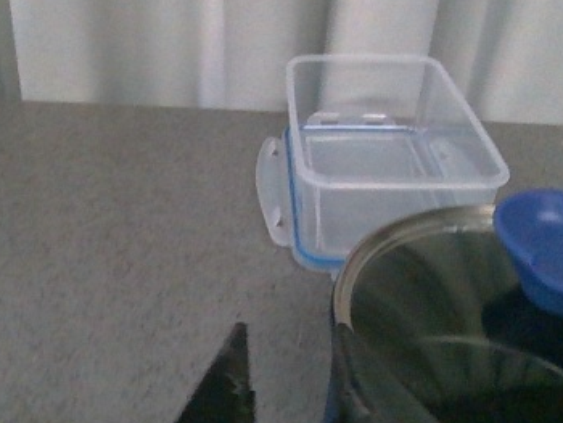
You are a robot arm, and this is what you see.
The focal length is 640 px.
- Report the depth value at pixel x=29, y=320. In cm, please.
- 37.7 centimetres
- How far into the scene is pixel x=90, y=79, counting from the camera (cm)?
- 62.3 centimetres
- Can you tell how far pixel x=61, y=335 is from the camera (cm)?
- 36.9 centimetres
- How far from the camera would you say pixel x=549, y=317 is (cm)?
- 25.3 centimetres
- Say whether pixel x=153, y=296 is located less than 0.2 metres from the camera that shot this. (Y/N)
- N
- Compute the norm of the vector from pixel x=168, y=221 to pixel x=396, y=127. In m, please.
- 0.254 metres
